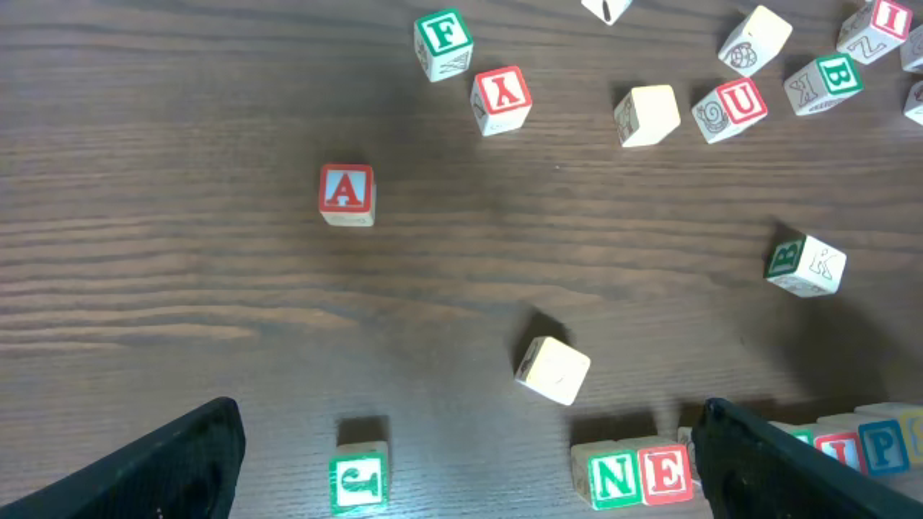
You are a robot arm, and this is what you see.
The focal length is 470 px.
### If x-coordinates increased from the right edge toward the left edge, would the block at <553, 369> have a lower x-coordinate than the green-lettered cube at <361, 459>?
yes

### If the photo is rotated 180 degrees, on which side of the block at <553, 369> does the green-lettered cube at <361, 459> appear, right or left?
right

